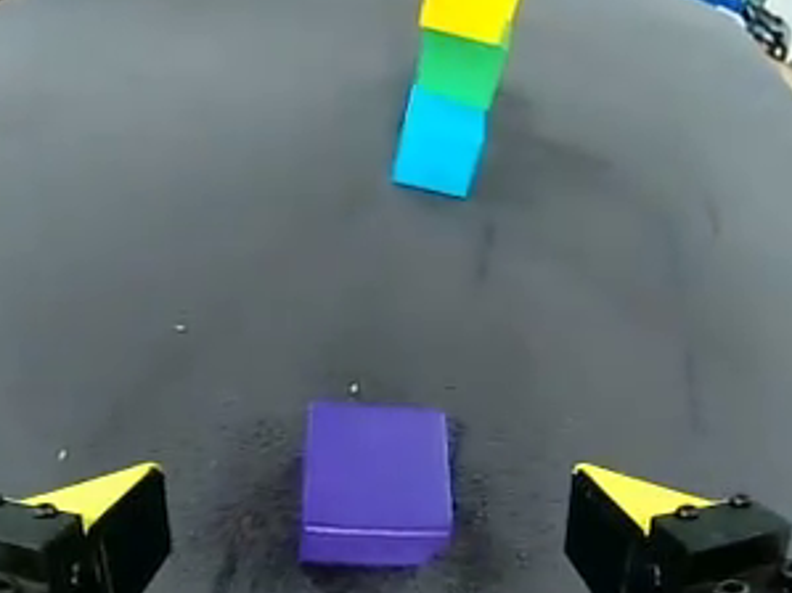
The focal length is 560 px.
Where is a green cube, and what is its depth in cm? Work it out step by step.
Position in the image: (456, 70)
Edges: (418, 62), (499, 79)
Size in the image = √((499 − 418)² + (79 − 62)²) = 83 px
Real size ≈ 3.1 cm
Depth = focal length × real size ÷ size in the image = 560 × 3.1 ÷ 83 = 20.9 cm
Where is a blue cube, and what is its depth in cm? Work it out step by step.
Position in the image: (443, 131)
Edges: (429, 188), (451, 101)
Size in the image = √((451 − 429)² + (188 − 101)²) = 90 px
Real size ≈ 3.5 cm
Depth = focal length × real size ÷ size in the image = 560 × 3.5 ÷ 90 = 21.8 cm
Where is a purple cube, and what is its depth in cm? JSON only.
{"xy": [380, 496], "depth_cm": 10.5}
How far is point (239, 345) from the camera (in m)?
0.160
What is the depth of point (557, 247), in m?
0.211
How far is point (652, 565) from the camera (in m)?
0.067
